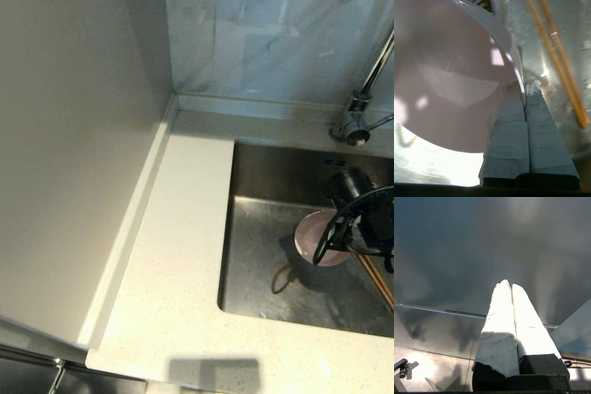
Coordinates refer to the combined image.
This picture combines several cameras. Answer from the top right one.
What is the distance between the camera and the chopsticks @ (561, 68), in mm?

280mm.

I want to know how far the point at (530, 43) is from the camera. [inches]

10.5in from the camera.

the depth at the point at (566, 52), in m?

Roughly 0.275m.

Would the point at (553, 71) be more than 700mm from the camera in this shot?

No.

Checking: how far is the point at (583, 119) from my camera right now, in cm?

I'd estimate 30.7cm.

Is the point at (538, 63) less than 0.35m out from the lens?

Yes.

